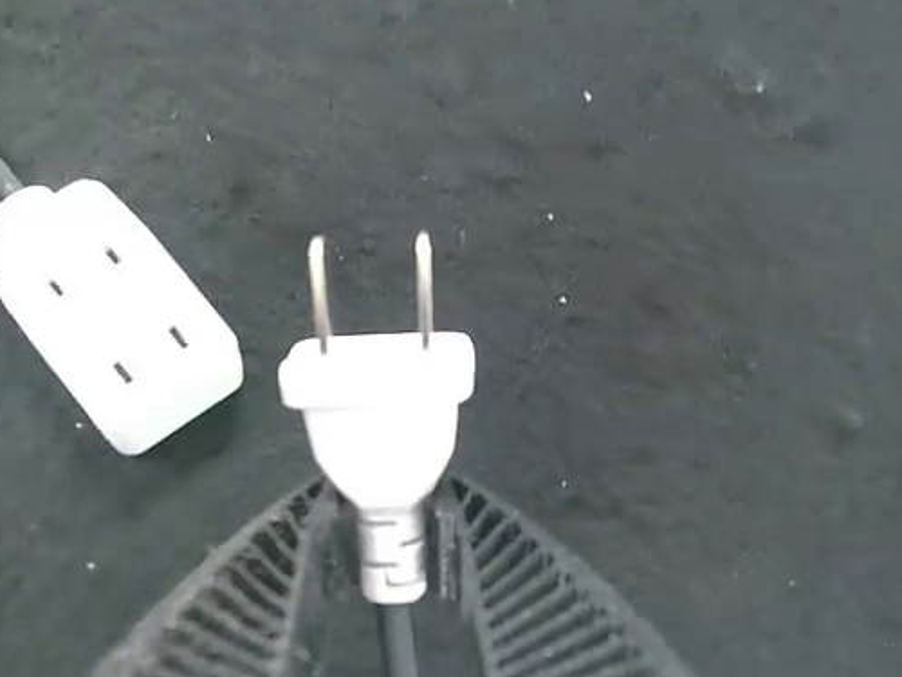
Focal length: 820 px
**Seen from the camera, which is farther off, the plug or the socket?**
socket

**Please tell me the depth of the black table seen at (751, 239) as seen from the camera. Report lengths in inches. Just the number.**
8.7

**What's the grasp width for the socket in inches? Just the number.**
1.2

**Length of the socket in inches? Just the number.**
2.2

